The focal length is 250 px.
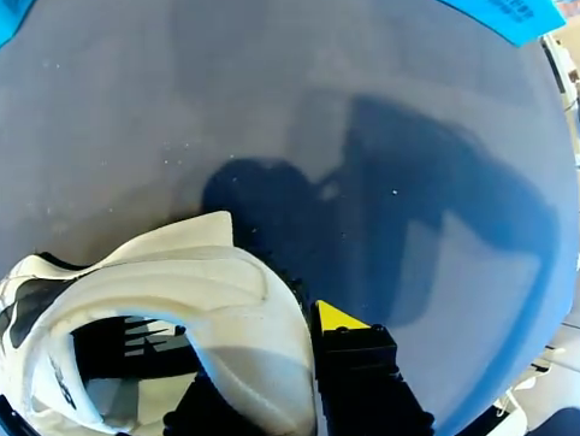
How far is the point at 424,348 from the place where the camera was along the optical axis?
19.0 centimetres

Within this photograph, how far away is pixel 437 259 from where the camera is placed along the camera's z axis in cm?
18.8

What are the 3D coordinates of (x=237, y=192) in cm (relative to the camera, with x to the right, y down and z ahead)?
(-3.2, -1.6, 15.3)

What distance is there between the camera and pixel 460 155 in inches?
7.60

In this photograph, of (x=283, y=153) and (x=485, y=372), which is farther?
(x=485, y=372)

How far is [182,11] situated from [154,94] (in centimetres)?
7.9

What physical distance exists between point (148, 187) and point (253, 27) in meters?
0.138

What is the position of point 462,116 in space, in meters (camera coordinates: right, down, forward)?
(0.171, -0.100, 0.194)

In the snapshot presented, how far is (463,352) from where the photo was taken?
20.6 centimetres

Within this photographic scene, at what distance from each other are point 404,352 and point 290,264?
0.449 ft

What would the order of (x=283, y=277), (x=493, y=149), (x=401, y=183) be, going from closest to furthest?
(x=283, y=277) → (x=401, y=183) → (x=493, y=149)

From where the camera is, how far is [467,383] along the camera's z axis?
0.705 ft

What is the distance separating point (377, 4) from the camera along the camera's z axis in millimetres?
171

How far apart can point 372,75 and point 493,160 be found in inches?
6.73

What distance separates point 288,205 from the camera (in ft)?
0.525

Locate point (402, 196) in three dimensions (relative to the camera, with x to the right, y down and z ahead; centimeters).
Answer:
(8.5, -1.6, 17.8)

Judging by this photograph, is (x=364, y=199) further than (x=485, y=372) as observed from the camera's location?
No

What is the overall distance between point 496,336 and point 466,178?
223mm

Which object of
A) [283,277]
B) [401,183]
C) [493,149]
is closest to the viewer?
[283,277]

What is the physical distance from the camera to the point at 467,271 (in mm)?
199

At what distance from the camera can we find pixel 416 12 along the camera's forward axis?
0.598 feet

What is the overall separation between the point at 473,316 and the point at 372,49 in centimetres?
28.2

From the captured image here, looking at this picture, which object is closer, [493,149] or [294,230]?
[294,230]
